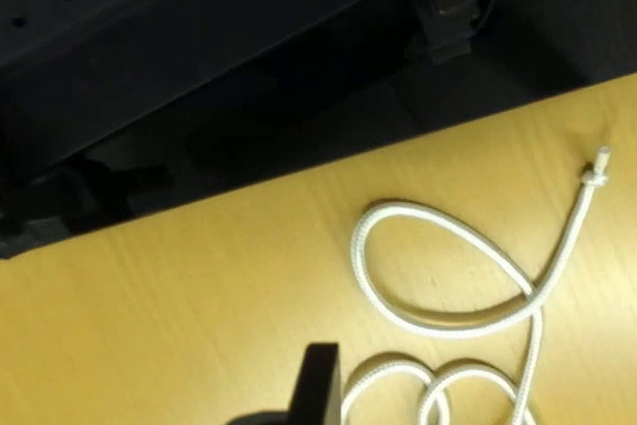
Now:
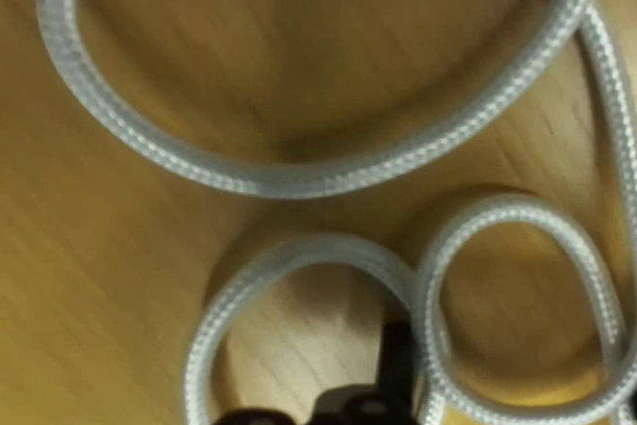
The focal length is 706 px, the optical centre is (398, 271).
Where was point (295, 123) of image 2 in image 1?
[438, 308]
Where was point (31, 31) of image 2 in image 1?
[345, 248]
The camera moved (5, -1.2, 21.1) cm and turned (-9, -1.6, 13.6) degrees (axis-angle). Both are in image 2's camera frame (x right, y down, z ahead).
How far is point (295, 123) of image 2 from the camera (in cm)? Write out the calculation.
Match in image 1: (438, 308)
Lens distortion: small
With the camera's turn undone = (438, 308) rotated by (9, 1.6, -13.6) degrees = (452, 185)
Parallax in x = 452 - 295 = 157 px
Pixels from centre = 452 - 398 = 54 px
Depth = (focal length * move right - pixels from centre * move ahead) / parallax = (706 * 5 - 54 * 21.1) / 157 = (3530 - 1139.4) / 157 = 2390.6 / 157 = 15.2 cm
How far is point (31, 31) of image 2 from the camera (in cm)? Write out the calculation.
Match in image 1: (345, 248)
Lens distortion: small
With the camera's turn undone = (345, 248) rotated by (9, 1.6, -13.6) degrees = (347, 148)
Parallax in x = 347 - 31 = 316 px
Pixels from centre = 347 - 398 = -51 px
Depth = (focal length * move right - pixels from centre * move ahead) / parallax = (706 * 5 - (-51) * 21.1) / 316 = (3530 - (-1076.1)) / 316 = 4606.1 / 316 = 14.6 cm
